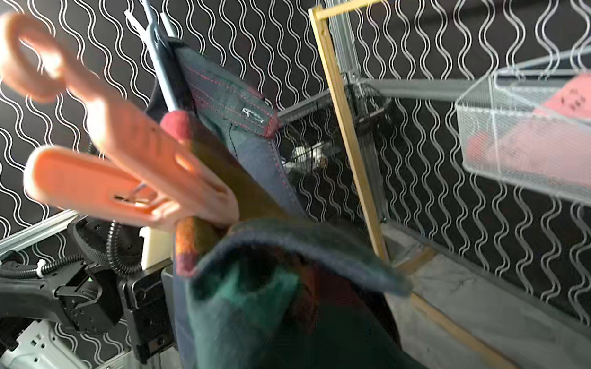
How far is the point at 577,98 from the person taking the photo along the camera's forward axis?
46.2cm

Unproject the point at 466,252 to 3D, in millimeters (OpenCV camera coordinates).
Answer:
(380, 139, 852)

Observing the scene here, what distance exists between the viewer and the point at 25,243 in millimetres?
591

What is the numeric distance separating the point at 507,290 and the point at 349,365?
2.694 ft

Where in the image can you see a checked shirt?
(282,309)

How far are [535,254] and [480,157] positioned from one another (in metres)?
0.283

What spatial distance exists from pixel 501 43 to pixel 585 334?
0.475 m

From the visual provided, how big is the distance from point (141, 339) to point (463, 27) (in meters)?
0.681

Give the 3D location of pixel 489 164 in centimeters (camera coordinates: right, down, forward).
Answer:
(27.6, -3.2, 53.4)

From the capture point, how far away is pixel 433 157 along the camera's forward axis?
815 mm

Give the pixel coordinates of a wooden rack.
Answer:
(345, 122)

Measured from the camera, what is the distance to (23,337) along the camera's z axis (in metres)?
0.434

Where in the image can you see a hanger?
(161,67)

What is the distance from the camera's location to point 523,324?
2.282 ft

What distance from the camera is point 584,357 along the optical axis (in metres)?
0.635

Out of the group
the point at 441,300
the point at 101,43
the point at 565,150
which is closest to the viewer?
the point at 565,150

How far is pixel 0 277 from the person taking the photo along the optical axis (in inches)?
15.50

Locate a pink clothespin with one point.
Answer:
(135, 161)

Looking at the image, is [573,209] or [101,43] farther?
[573,209]

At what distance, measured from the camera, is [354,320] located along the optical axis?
8.7cm
